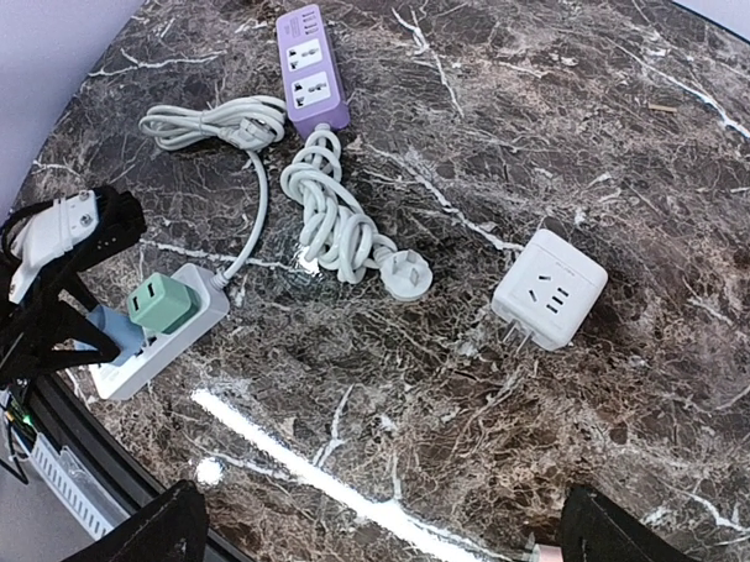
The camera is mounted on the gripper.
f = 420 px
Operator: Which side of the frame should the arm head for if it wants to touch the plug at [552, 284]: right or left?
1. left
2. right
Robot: 2. right
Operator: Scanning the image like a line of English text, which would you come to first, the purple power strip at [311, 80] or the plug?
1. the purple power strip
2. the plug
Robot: 1. the purple power strip
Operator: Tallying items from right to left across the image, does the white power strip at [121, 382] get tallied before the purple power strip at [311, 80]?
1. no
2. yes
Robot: 1. no
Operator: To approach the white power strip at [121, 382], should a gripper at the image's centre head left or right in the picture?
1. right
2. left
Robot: 2. left
